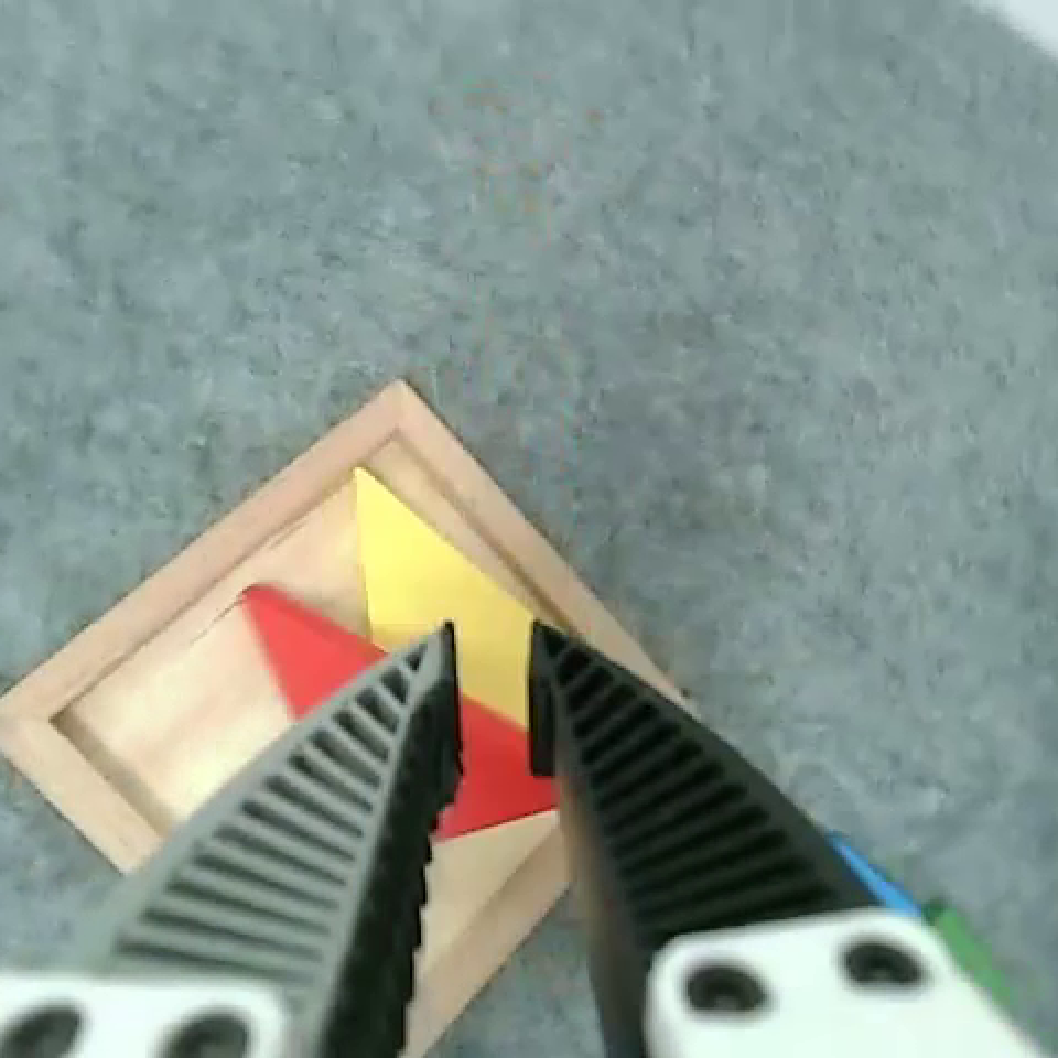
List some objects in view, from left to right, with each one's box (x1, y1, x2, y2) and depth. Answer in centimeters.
- red triangle block: [240, 586, 555, 840]; 22.0 cm
- yellow parallelogram block: [355, 467, 531, 727]; 23.2 cm
- green block: [924, 902, 1014, 1010]; 26.8 cm

